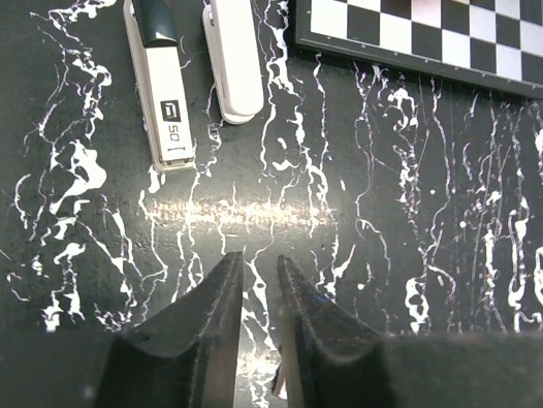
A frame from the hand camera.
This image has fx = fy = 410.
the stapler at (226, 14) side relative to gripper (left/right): Left
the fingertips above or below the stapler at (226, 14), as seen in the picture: Below
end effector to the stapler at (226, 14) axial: 24 centimetres
